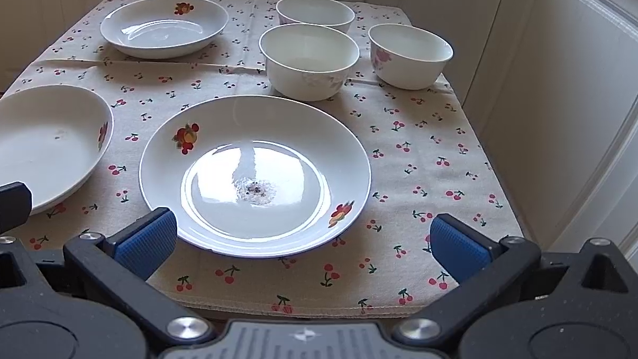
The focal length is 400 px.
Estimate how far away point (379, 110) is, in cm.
43.0
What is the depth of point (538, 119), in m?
0.784
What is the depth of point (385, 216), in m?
0.307
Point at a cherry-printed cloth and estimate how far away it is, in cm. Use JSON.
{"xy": [430, 167], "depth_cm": 36.1}
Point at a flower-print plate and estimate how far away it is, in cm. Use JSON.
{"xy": [169, 26], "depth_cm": 53.3}
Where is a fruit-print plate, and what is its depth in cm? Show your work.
Position in the image: (254, 176)
Edges: (139, 176), (370, 176)
Size in pixels = 370 - 139 = 231 px
Real size ≈ 17.5 cm
Distance = focal length · real size / size in pixels = 400 · 17.5 / 231 = 30.3 cm
